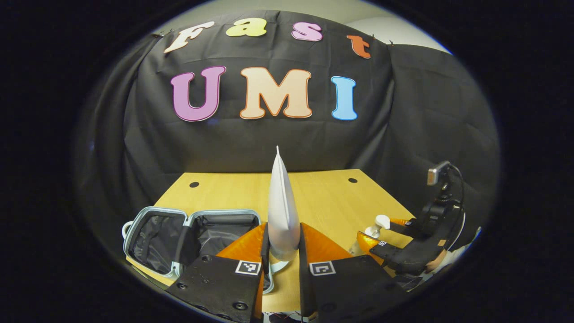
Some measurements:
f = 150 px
- What is the distance between the camera and the spot at (253, 138), in inches?
= 27.7
- dist the spot at (176, 193) to the spot at (352, 128), in inches?
= 41.2
- How far is the spot at (264, 219) from where the picture was taken, in inches?
= 17.4
- Does the spot at (176, 193) appear closer to the camera than the spot at (352, 128) in this picture?
= Yes
- Which one is farther, camera-wise: the spot at (197, 226) or the spot at (240, 207)?
= spot at (240, 207)
